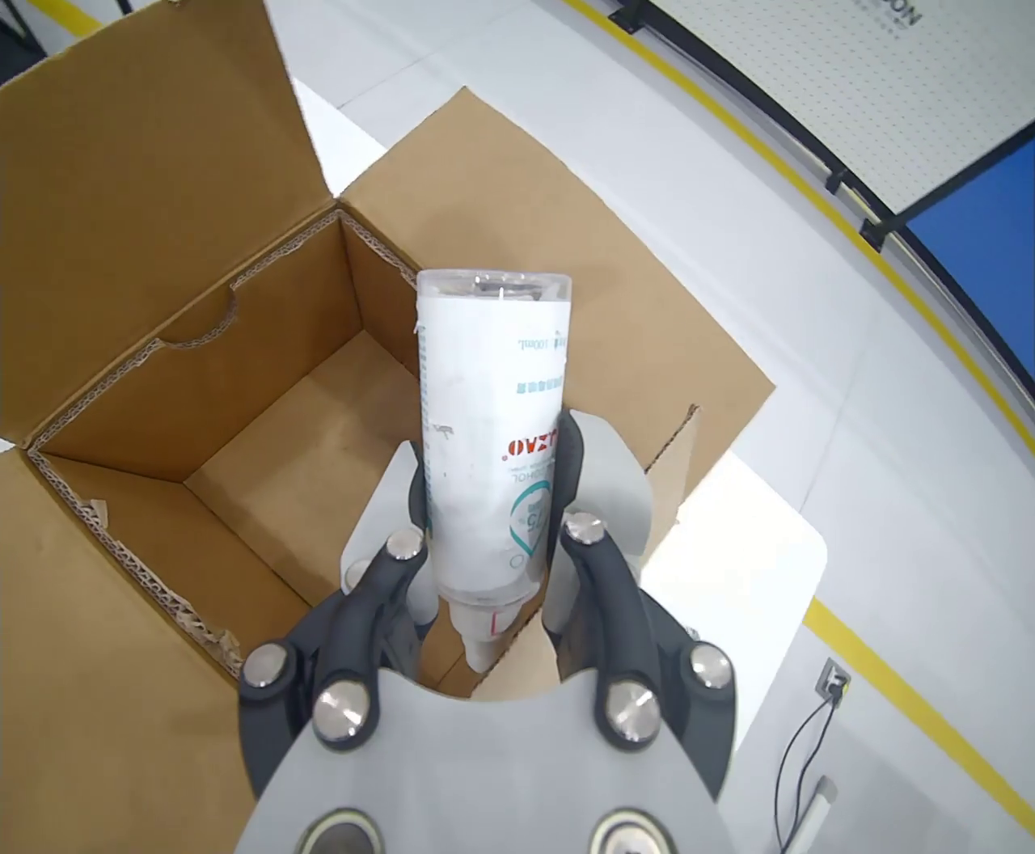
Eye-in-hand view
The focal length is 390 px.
Locate the white labelled plastic bottle in 3D relative to the camera. Output x, y, z in meters, where the axes are x right, y down, z forward.
=> (-0.005, -0.017, 0.094)
